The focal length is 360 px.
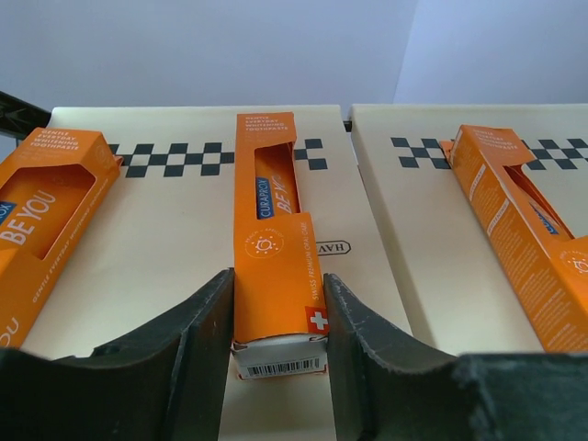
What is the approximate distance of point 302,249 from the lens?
0.149m

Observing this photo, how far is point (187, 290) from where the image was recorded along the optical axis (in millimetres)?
173

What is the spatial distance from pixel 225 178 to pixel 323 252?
0.290 ft

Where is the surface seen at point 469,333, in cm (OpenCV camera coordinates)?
(7.7, 5.0, 16.1)

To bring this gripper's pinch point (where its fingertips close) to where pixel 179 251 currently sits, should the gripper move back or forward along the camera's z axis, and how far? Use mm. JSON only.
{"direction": "forward", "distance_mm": 43}

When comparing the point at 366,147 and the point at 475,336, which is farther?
the point at 366,147

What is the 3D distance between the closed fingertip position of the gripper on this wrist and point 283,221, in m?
0.028

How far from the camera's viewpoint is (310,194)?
0.224 metres

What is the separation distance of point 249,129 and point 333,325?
5.82 inches

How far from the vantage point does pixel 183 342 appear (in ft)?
0.256

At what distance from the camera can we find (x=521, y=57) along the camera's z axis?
58.5 cm

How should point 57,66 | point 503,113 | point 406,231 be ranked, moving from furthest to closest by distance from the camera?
point 57,66
point 503,113
point 406,231

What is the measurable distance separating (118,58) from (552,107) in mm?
544

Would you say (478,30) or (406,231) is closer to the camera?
(406,231)

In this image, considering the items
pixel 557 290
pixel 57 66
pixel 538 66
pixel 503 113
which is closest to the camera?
pixel 557 290

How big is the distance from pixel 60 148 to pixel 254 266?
14.1cm

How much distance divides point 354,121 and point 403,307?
0.551 feet

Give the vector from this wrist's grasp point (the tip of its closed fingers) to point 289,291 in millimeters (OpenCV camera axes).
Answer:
(4, 1, -15)

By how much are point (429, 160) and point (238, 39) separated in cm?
38.8

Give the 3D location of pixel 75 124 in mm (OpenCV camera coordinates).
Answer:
(-169, -74, 267)

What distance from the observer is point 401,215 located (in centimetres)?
21.5

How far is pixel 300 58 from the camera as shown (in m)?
0.550

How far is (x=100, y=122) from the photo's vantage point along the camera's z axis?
10.62 inches

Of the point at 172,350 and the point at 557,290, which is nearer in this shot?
the point at 172,350

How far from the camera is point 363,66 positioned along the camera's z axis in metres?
0.575

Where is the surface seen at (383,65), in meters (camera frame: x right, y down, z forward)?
(0.136, -0.256, 0.579)

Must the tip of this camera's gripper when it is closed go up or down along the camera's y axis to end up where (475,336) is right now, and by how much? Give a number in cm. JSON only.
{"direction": "down", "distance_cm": 2.7}
